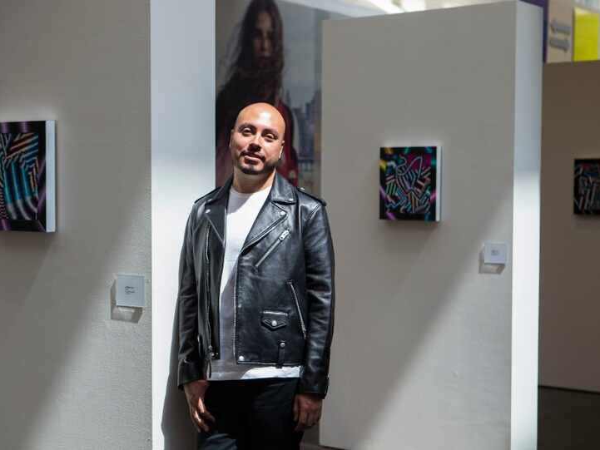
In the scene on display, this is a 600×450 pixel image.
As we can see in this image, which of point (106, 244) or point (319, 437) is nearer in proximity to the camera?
point (106, 244)

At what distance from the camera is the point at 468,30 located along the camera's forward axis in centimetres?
675

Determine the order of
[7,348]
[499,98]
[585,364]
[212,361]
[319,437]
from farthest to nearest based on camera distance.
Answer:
1. [585,364]
2. [319,437]
3. [499,98]
4. [7,348]
5. [212,361]

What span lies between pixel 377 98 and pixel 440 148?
25.2 inches

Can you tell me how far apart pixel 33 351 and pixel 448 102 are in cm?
360

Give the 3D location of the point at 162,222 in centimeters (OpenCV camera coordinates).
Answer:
(-56, -1, 401)

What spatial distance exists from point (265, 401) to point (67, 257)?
116cm

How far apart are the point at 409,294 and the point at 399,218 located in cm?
57

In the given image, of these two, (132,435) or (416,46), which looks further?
(416,46)

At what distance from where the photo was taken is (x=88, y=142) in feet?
13.6

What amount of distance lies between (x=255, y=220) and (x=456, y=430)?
379cm

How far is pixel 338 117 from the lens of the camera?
7413 millimetres

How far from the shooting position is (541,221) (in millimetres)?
9960

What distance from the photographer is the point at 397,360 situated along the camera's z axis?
725cm

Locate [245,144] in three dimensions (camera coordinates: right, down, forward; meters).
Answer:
(-0.21, -0.31, 3.76)

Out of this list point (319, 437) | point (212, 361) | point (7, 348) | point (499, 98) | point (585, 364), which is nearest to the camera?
point (212, 361)

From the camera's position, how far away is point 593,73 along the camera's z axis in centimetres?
972

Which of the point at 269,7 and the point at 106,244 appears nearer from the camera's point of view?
the point at 106,244

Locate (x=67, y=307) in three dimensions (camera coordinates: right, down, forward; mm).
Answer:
(-1010, 358, 4293)

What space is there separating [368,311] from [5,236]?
3424 mm

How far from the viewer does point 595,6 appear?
15420mm

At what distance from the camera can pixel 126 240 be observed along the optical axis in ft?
13.3

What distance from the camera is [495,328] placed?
6.81 m
